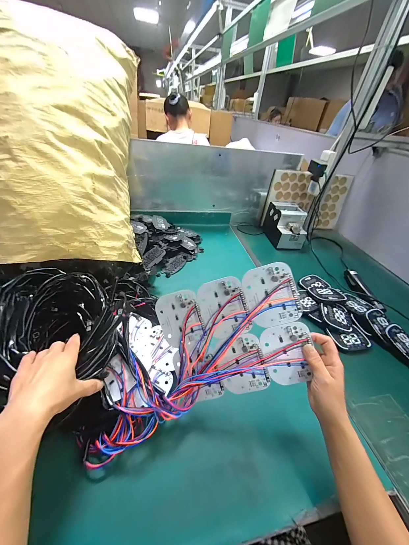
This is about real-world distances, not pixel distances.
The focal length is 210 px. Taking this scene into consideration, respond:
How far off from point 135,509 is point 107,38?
111.5cm

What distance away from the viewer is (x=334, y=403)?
0.309 m

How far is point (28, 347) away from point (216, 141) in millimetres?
2294

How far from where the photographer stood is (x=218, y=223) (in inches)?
40.77

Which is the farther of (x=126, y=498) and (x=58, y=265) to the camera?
(x=58, y=265)

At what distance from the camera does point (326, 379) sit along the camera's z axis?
0.314m

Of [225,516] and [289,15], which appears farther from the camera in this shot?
[289,15]

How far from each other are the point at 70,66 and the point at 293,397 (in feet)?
2.947

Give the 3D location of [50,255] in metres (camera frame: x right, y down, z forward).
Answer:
(-0.334, -0.036, 0.454)

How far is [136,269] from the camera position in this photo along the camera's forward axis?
663 mm

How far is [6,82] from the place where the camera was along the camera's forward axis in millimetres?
453

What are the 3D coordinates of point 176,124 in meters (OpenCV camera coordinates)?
(-0.188, -1.000, 1.408)

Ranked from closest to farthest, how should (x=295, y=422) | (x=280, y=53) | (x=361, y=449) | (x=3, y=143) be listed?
(x=361, y=449) < (x=295, y=422) < (x=3, y=143) < (x=280, y=53)

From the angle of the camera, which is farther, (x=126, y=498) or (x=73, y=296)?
(x=73, y=296)

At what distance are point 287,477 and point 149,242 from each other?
696 mm

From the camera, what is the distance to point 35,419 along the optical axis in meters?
0.227

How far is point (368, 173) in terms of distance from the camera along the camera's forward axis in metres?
0.966

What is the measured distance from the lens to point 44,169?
0.440 metres

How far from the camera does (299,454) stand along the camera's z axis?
1.182 ft

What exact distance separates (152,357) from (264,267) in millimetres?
287

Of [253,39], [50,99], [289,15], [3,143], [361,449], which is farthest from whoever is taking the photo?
[253,39]

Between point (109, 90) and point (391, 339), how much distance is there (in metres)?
1.024

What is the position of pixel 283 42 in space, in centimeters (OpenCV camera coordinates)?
(71.2, -207.1, 187.7)
